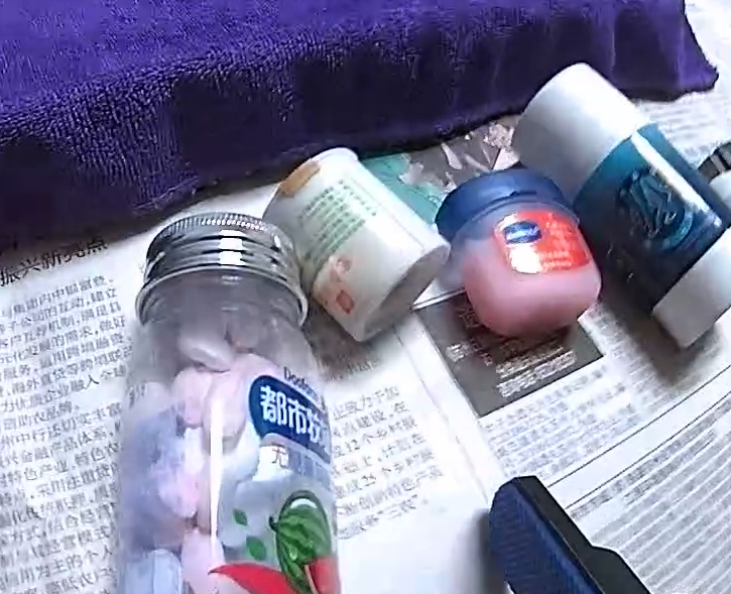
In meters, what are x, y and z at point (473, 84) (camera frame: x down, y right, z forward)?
(-0.061, 0.033, 0.171)

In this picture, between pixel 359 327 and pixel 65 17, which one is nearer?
pixel 359 327

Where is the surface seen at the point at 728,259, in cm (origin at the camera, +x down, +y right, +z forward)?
(-0.9, 9.0, 13.4)

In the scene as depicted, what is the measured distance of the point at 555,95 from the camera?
0.507ft

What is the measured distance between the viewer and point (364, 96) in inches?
6.03

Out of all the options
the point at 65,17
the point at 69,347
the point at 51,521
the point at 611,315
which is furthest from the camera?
the point at 65,17

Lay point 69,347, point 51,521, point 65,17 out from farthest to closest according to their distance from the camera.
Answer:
point 65,17, point 69,347, point 51,521

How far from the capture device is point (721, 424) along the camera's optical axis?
0.147 metres

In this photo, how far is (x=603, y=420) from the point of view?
0.458 ft

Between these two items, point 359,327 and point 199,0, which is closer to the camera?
point 359,327

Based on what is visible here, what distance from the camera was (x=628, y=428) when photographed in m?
0.140

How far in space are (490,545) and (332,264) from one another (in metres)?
0.065

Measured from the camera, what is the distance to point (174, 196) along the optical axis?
0.462ft

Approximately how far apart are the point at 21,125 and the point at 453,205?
98 millimetres

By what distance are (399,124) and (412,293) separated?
55mm

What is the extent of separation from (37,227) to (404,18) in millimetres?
104

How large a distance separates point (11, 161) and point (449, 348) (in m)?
0.105

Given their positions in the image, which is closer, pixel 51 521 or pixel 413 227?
pixel 51 521

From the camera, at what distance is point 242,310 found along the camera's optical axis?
0.103 metres

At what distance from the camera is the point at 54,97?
0.368 ft

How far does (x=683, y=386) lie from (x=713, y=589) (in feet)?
0.175

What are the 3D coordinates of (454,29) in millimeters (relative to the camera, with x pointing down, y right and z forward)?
(-71, 26, 155)

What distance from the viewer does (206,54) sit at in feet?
0.416
